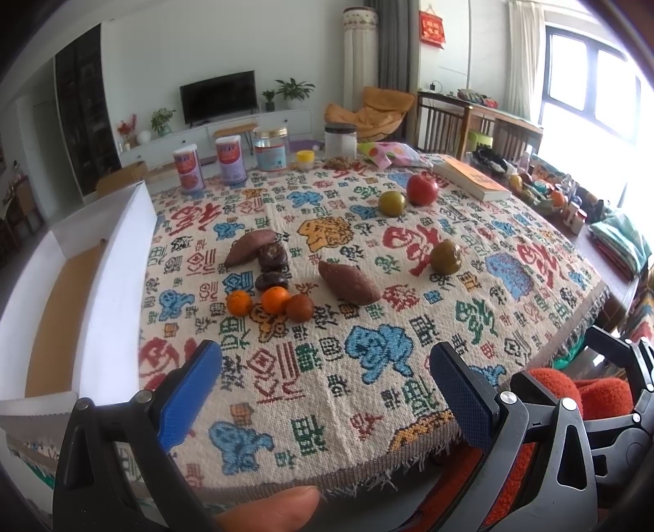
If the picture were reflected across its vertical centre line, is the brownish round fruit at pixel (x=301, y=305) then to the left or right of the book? Right.
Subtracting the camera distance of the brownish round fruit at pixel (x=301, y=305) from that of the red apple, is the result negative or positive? Positive.
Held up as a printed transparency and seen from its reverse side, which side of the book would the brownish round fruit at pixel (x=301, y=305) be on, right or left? Right.
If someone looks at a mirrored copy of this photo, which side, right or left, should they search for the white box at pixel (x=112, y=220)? Right.
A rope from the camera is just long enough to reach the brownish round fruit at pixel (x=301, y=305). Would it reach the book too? No.
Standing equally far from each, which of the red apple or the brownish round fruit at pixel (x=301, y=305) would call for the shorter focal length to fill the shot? The red apple.
